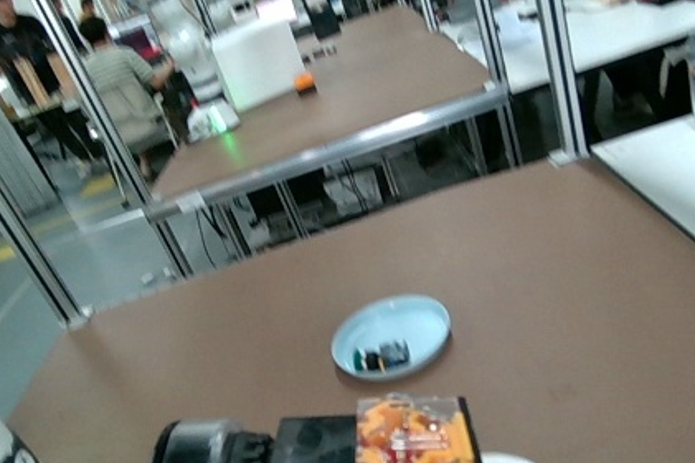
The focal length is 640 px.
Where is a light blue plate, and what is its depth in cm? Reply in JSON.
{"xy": [411, 319], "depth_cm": 100.3}
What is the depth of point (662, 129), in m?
1.326
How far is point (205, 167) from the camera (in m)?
2.158
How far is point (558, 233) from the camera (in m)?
1.100
